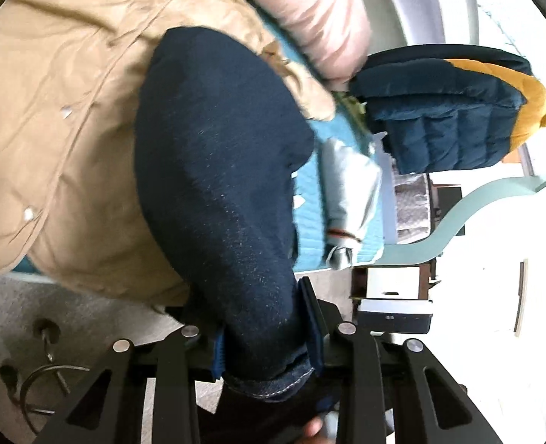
### Which of these two is further from the camera: the spot at [361, 90], the spot at [195, 214]?
the spot at [361, 90]

### Is the spot at [344, 78] at less than 100 cm from the camera? Yes or no?
yes

### Can you tell how far the spot at [121, 261] is from the camera in centimeters? No need to be exact.
roughly 16 cm

### Which is nearer to us in this shot, the spot at [337, 248] or the spot at [307, 342]?
the spot at [307, 342]

### The spot at [150, 245] is how far from the camera in centimeters? No need to be exact.
roughly 19 cm

